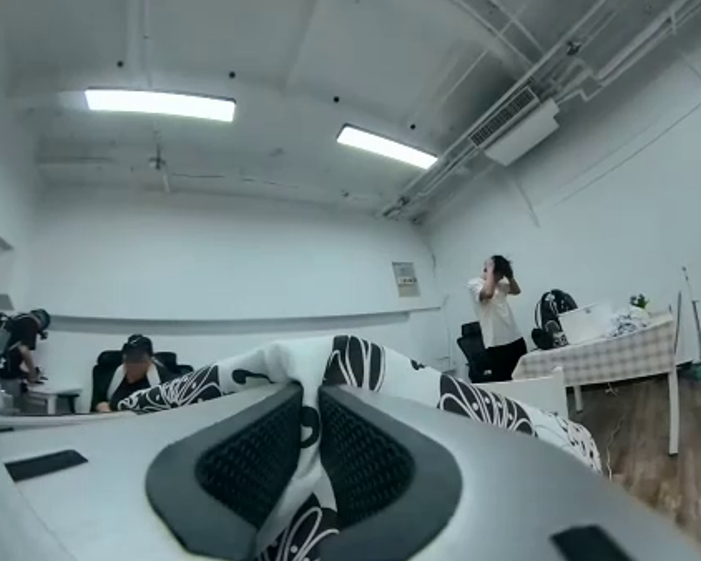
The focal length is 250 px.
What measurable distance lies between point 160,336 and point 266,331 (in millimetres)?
1148

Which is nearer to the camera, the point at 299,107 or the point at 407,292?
the point at 299,107

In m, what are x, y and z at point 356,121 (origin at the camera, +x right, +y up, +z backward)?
(0.107, 1.785, -2.508)

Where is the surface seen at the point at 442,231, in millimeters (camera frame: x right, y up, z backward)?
(1545, 791, -4047)

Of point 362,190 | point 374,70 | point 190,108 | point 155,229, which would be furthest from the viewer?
point 362,190

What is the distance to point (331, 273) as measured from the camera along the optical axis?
127.68 inches

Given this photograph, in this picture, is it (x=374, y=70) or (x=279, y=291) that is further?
(x=279, y=291)

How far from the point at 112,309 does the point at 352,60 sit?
3.426 metres

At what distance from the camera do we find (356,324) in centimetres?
332.0

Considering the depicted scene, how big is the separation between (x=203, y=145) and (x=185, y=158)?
0.276 metres

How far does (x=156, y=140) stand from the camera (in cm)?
175.9

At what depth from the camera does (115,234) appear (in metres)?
1.999

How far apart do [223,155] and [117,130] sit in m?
1.243

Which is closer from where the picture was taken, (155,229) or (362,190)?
(155,229)

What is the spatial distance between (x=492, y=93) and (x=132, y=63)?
3.839 m

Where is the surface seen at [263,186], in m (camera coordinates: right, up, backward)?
(-1.087, 1.183, -2.874)

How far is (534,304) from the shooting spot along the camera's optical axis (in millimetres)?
2860

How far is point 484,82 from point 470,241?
7.102ft

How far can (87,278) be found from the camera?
1.749 meters

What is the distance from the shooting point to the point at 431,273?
13.727 feet

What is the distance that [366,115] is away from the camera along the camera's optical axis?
8.077ft

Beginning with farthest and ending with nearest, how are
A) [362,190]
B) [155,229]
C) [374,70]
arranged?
[362,190], [155,229], [374,70]

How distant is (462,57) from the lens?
193.6cm
